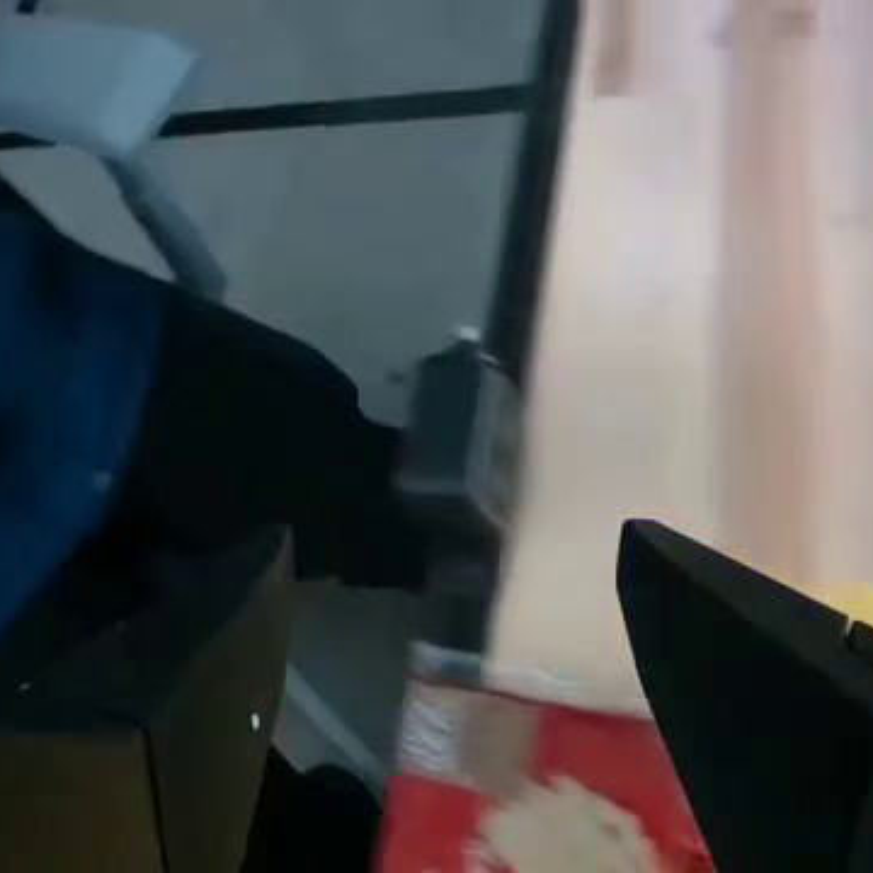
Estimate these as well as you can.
would 5 cm of forward travel leave the gripper short of the red package at (x=549, y=789) Answer: yes
What horizontal-and-vertical displacement aligns the gripper with the red package at (x=549, y=789) (cm)? A rough figure will do. Tell me briefly. Answer: 3 cm right and 13 cm down, then it's aligned.
